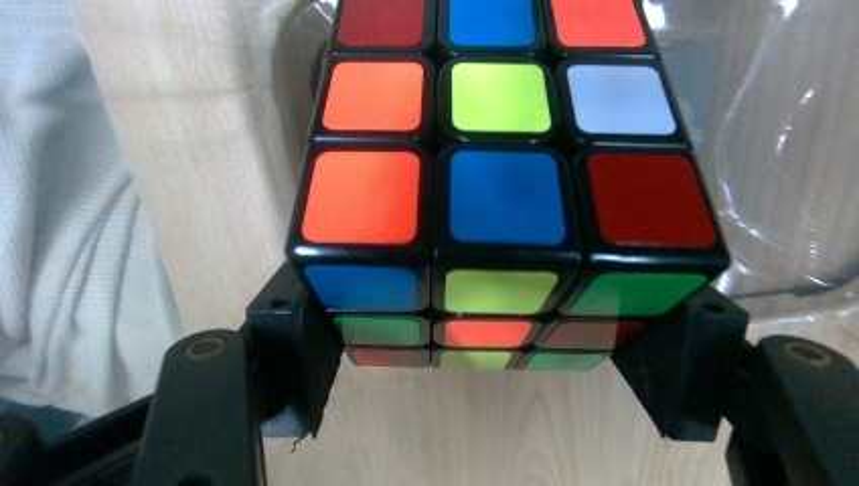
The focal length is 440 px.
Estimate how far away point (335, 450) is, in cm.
18.6
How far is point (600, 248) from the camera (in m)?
0.060
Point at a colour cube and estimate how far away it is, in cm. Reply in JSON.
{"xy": [505, 235], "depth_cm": 6.1}
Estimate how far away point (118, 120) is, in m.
0.130
